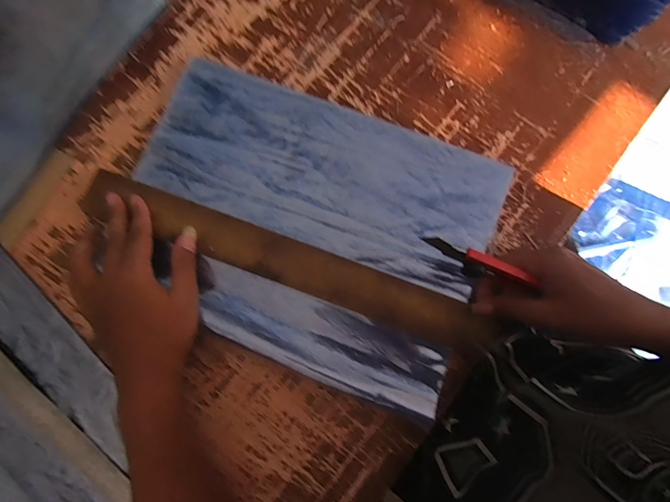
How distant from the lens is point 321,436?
361 mm

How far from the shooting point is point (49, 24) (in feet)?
1.334

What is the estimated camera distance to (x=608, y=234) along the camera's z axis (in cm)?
123.4

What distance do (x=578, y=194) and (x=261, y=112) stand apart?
1.167 ft

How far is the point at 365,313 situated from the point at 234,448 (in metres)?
0.183

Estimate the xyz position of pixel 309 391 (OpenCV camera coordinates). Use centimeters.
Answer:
(-2.6, 14.1, 36.5)

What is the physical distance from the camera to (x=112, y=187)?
1.244ft

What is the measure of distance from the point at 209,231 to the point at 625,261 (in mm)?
1437

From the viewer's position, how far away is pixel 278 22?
1.407ft

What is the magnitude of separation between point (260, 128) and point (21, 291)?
0.973 ft

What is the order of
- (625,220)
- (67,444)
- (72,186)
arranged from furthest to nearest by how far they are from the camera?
1. (625,220)
2. (72,186)
3. (67,444)

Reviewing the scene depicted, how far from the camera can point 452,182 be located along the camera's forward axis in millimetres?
384

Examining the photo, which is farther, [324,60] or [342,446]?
[324,60]

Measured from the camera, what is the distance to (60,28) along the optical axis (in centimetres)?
40.7

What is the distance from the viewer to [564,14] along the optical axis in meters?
0.415

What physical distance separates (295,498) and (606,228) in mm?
1361

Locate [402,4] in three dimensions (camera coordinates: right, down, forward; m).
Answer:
(0.080, -0.291, 0.430)

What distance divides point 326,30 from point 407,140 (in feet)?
0.550

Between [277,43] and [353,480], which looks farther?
[277,43]

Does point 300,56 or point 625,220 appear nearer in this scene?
point 300,56

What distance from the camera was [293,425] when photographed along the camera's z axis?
1.183 feet

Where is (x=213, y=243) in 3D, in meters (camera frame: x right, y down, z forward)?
(-0.123, -0.007, 0.369)

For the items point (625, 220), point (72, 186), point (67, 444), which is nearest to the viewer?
point (67, 444)
